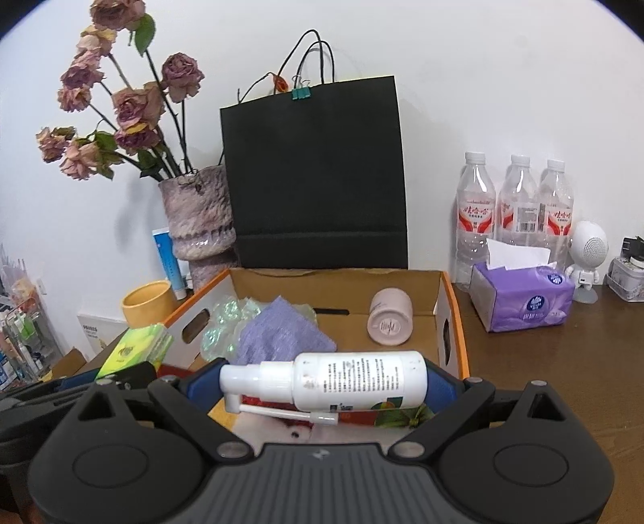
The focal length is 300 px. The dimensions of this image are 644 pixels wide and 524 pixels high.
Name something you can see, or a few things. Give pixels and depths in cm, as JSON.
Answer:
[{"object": "white spray bottle", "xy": [341, 378], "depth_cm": 11.7}, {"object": "pink cup", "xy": [391, 323], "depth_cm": 35.0}, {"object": "purple cloth", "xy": [281, 336], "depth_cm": 33.2}]

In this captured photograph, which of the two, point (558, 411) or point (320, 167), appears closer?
point (558, 411)

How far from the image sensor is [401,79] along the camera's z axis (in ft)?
1.22

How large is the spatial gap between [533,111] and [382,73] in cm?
25.6

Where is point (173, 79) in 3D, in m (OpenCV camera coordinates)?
(-0.199, -0.285, 0.290)

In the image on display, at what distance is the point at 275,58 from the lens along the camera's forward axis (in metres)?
0.40

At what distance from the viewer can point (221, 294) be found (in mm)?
447

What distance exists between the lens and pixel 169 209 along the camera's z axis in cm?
45.0

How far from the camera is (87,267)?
0.80 meters

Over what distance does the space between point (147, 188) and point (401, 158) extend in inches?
22.86

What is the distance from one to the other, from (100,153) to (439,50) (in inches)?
22.41

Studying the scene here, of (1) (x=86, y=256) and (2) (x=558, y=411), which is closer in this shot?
(2) (x=558, y=411)

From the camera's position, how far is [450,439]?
0.06 metres

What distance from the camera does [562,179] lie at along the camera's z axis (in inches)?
13.18

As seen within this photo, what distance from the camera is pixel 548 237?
373 millimetres

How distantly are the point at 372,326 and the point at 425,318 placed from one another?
3.92 inches

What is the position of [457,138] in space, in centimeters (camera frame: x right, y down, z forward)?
(21.6, -24.2, 39.6)

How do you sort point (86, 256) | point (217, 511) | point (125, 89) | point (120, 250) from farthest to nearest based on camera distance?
1. point (86, 256)
2. point (120, 250)
3. point (125, 89)
4. point (217, 511)
